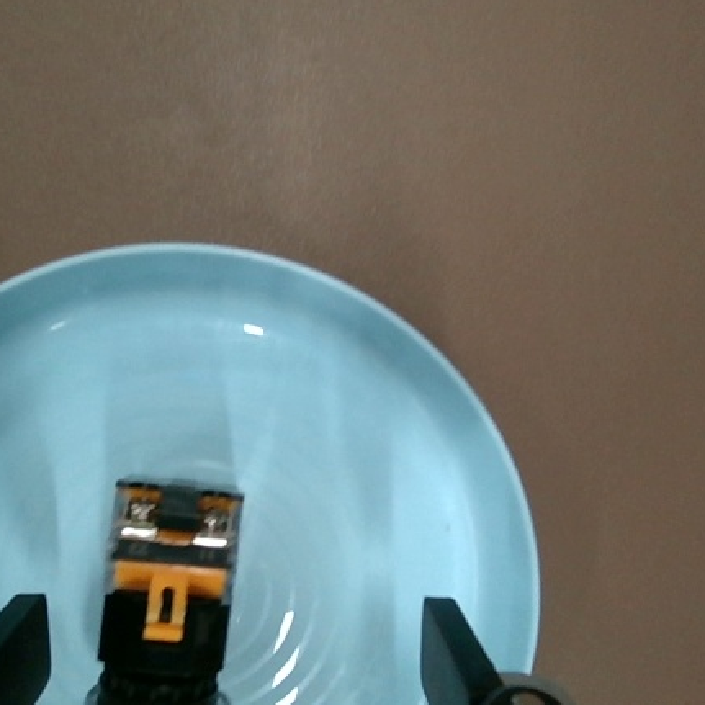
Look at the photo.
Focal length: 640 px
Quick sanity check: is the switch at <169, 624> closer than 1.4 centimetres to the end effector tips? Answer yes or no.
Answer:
no
